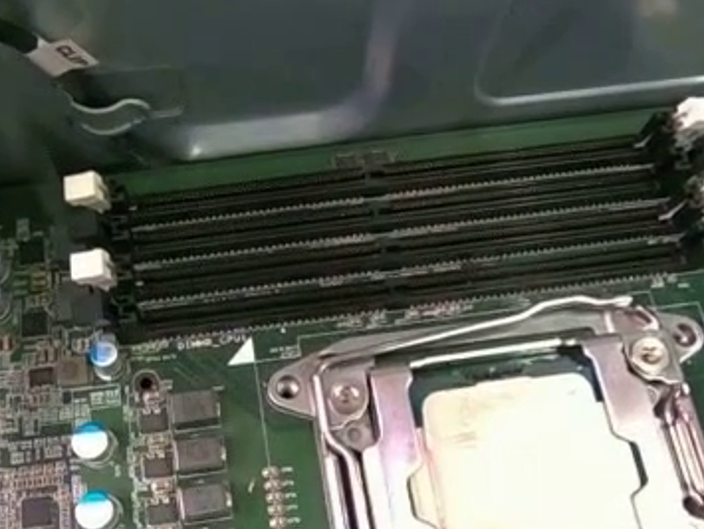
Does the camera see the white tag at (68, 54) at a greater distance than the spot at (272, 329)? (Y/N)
N.
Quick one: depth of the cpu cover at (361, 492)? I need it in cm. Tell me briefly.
Along the camera's viewing axis, the cpu cover at (361, 492) is 17 cm out.
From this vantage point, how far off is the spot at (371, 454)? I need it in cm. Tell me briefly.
The spot at (371, 454) lies at roughly 17 cm from the camera.
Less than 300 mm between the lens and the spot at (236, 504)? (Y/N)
Y.
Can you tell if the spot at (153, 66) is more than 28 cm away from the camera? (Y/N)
N.
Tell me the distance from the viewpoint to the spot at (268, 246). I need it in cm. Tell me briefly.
The spot at (268, 246) lies at roughly 19 cm from the camera.
